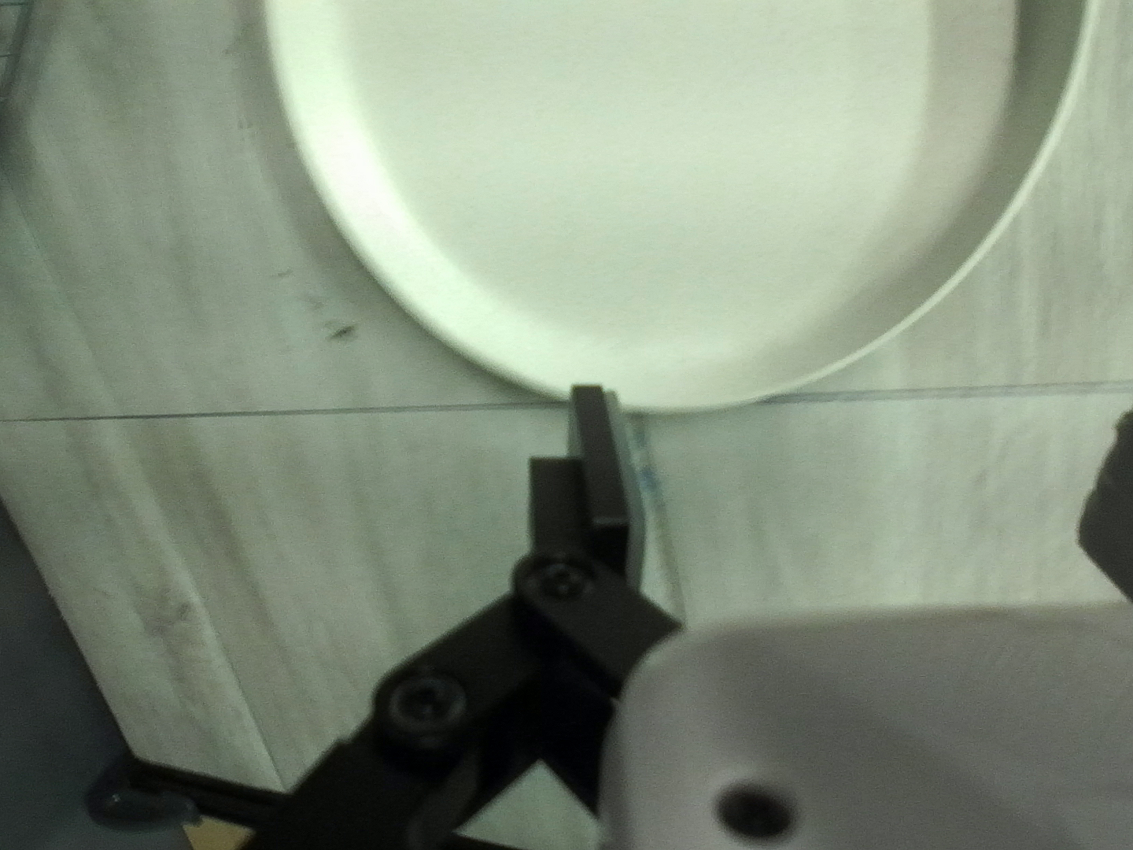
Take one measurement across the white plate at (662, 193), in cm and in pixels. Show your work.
True span ≈ 22.9 cm
Opposite edges: (328, 205), (1015, 205)
Apparent span = 1015 - 328 = 687 px
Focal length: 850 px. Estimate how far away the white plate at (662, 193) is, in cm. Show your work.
Depth = focal length · true span / apparent span = 850 · 22.9 / 687 = 28.3 cm
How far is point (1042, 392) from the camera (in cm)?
26.2
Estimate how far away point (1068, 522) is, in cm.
27.6
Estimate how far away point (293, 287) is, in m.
0.37
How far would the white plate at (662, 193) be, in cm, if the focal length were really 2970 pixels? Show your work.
Depth = focal length · true span / apparent span = 2970 · 22.9 / 687 = 99.0 cm
